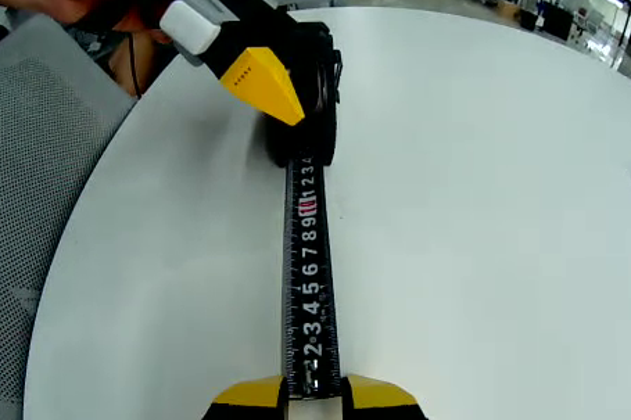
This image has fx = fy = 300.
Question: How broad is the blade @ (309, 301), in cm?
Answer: Around 2 cm across.

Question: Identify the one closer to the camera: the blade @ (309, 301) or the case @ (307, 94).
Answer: Should be the blade.

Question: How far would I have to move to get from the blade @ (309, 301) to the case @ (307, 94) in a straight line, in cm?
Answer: Best guess: 11 cm.

